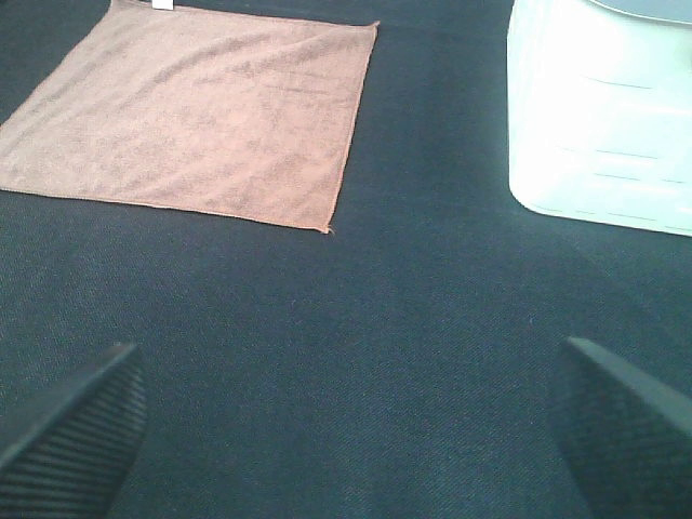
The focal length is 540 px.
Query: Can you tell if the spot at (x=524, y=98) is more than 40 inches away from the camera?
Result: no
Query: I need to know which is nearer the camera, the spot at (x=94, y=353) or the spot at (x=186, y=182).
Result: the spot at (x=94, y=353)
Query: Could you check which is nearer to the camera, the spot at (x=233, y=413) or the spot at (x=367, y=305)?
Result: the spot at (x=233, y=413)
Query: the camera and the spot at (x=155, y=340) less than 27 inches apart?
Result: yes
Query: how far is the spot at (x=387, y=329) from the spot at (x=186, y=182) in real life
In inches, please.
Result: about 9.1 inches
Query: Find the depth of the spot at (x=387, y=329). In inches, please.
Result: about 15.9 inches
